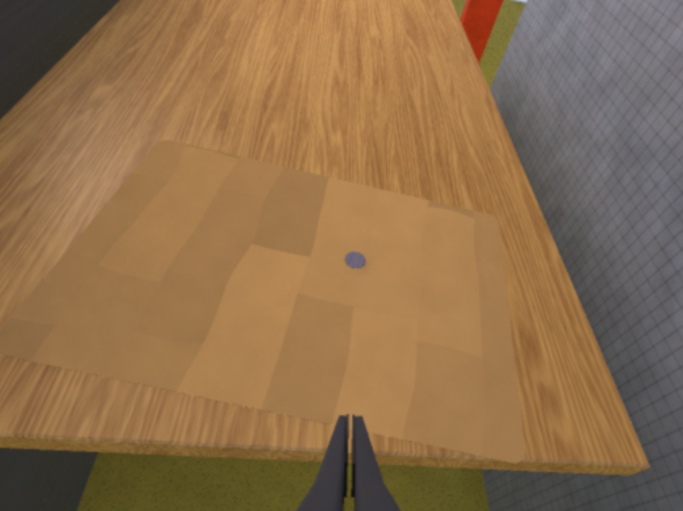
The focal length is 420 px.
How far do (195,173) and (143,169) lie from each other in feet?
0.179

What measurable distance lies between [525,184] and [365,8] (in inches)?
23.38

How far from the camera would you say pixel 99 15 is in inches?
35.09

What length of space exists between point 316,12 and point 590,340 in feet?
2.608

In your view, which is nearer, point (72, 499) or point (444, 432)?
point (444, 432)

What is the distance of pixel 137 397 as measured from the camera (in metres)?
0.309

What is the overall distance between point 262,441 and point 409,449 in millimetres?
112

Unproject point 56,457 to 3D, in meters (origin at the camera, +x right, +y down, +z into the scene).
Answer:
(-0.585, 0.417, 0.847)

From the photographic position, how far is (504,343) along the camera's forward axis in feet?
1.274

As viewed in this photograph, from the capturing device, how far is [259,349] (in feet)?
1.144

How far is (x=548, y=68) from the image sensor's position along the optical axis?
106.3 cm

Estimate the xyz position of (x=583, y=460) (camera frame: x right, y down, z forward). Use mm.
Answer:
(197, 167, 322)

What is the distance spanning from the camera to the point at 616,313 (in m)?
0.723

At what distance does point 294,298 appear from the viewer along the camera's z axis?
1.277 ft

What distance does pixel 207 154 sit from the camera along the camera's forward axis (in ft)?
1.686
